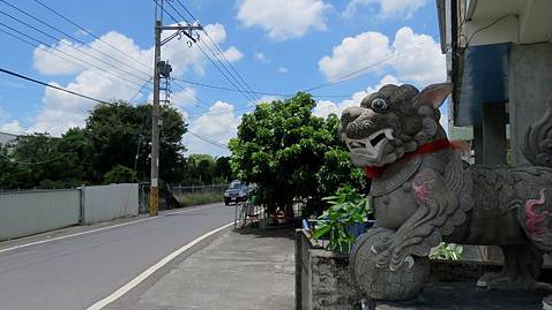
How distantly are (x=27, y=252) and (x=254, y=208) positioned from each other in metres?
9.50

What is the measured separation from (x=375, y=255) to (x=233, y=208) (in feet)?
99.2

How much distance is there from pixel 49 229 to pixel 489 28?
58.6ft

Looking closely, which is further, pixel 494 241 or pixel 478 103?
pixel 478 103

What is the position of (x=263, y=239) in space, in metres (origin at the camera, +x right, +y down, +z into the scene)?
(-0.36, 2.48, 15.54)

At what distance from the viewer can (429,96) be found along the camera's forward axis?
310 cm

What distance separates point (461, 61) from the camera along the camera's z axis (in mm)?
6852

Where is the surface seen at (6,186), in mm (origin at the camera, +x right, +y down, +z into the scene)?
(-17615, 2043, 34690)

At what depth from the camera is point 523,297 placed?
10.3 ft

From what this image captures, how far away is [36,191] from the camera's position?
19.0 m

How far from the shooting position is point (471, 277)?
3941 millimetres

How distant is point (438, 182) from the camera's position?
9.64ft

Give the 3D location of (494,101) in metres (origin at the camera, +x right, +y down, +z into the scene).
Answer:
(3.88, -0.94, 9.35)

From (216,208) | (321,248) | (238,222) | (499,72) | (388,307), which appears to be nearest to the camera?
(388,307)

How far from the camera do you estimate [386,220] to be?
120 inches

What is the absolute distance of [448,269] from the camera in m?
4.02

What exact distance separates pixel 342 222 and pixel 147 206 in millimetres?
26785

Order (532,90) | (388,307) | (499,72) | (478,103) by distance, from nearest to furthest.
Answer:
1. (388,307)
2. (532,90)
3. (499,72)
4. (478,103)

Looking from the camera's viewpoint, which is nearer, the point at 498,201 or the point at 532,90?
the point at 498,201

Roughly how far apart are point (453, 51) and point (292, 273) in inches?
200

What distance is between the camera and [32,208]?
60.7 feet

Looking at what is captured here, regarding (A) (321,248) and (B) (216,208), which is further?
(B) (216,208)

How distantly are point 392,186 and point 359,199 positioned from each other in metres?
1.98
